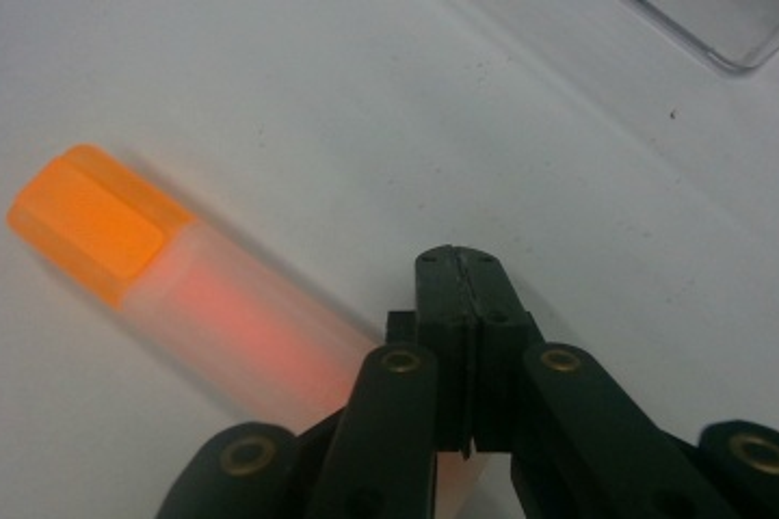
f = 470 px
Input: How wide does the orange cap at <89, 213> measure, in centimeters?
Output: 3.1 cm
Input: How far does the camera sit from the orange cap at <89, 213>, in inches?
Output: 3.9 in
